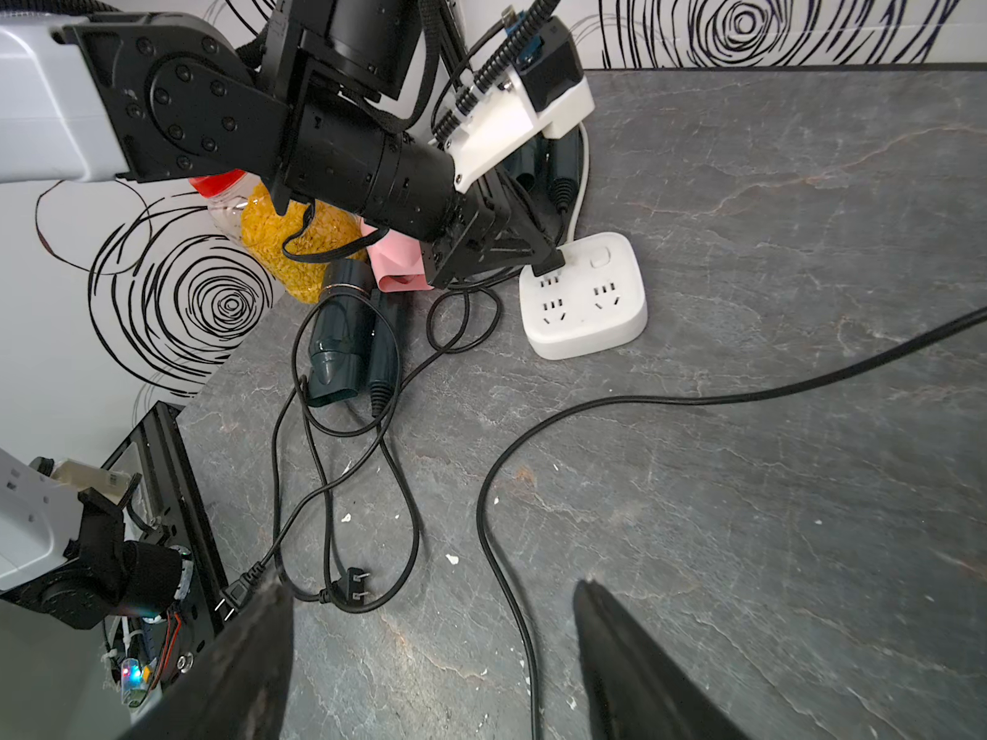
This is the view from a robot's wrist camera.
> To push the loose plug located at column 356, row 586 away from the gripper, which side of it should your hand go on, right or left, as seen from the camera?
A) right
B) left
A
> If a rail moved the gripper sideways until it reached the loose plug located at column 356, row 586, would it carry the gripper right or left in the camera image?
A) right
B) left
B
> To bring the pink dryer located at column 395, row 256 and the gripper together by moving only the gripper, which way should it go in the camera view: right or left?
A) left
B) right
A
